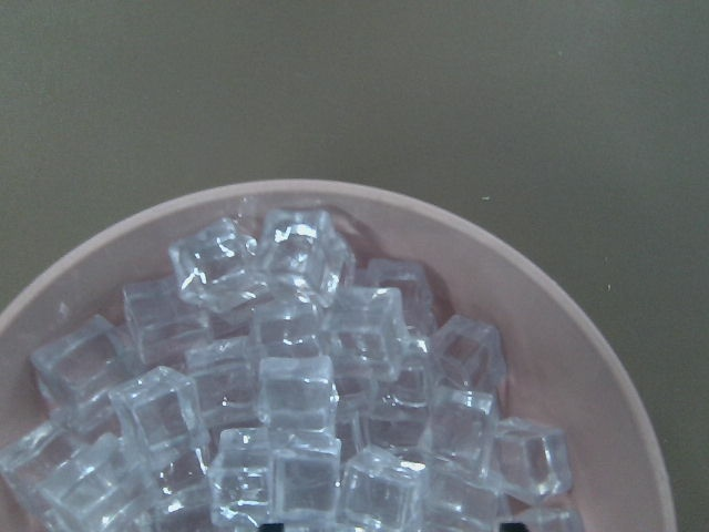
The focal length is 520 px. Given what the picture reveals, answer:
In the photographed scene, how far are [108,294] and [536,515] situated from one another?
157mm

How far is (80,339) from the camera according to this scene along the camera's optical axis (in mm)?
157

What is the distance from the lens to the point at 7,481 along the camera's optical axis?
152mm

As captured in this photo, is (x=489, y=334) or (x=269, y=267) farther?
(x=489, y=334)

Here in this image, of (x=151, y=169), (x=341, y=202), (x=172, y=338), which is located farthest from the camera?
(x=151, y=169)

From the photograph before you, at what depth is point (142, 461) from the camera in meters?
0.160

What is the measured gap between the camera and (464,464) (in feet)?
0.561

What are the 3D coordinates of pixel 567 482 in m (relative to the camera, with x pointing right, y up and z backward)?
(0.072, -0.073, -0.175)

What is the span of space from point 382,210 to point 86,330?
0.317ft

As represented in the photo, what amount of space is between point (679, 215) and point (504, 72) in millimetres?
106

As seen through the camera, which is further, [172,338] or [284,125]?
[284,125]

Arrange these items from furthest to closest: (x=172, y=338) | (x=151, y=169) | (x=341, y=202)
(x=151, y=169) > (x=172, y=338) > (x=341, y=202)

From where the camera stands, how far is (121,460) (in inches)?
6.25

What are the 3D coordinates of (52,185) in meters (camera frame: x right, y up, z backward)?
(-0.138, 0.038, -0.235)

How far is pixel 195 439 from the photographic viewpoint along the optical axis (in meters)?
0.164

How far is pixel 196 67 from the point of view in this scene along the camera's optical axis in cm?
24.1

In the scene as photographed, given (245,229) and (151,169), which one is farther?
(151,169)

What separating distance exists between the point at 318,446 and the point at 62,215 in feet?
0.534

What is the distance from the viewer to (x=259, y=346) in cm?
16.8

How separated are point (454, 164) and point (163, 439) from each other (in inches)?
6.57

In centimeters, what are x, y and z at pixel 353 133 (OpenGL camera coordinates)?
(-0.1, 6.3, -24.0)

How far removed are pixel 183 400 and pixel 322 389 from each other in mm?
46

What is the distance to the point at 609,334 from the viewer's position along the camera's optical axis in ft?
0.772
